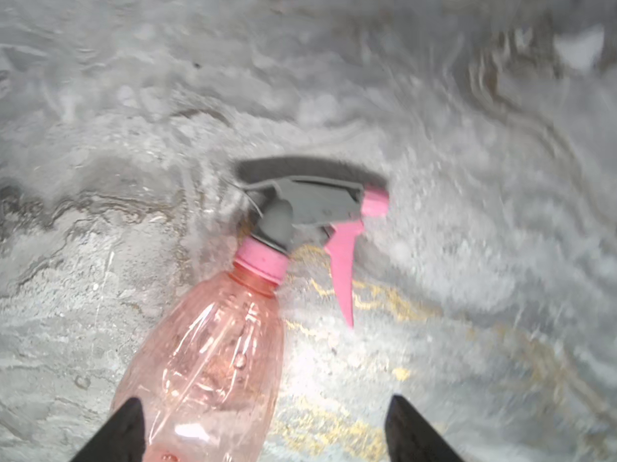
distance from camera to pixel (313, 367) (cm)	22.5
distance camera to pixel (408, 124) (cm)	19.5
camera range to pixel (174, 234) (cm)	21.7
measured depth of pixel (498, 298) (cm)	20.7
